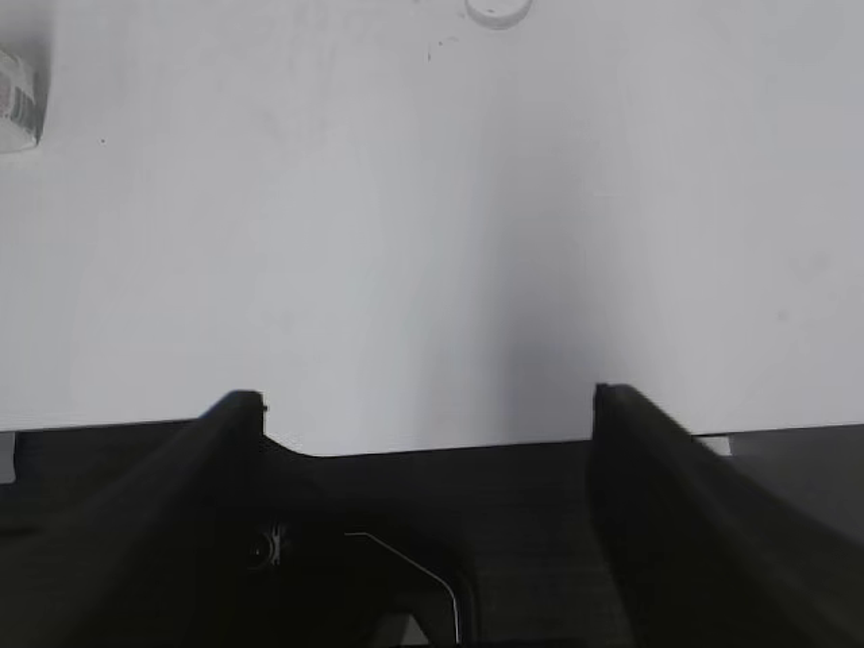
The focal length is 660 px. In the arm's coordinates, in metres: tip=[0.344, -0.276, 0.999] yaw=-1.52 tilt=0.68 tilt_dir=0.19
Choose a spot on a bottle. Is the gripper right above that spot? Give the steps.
Bottle: at (16, 101)
Going straight down, the gripper lands at: (470, 455)
Gap right in the picture ≈ -0.250 m
Gap up in the picture ≈ 0.198 m
Picture right, in the arm's axes = (cos(yaw), sin(yaw)) = (cos(-1.52), sin(-1.52)) = (0.051, -0.999)
Picture up, in the arm's axes = (-sin(yaw), cos(yaw)) = (0.999, 0.051)
Move = gap right × picture right + gap up × picture up = -0.250 × (0.051, -0.999) + 0.198 × (0.999, 0.051) = (0.185, 0.260) m
New position = tip + move = (0.344, -0.276) + (0.185, 0.260) = (0.529, -0.016) m
Length of the move = √(0.185² + 0.260²) = 0.319 m
Lined up (within 0.02 m)? 0.319 ≥ 0.02, so no
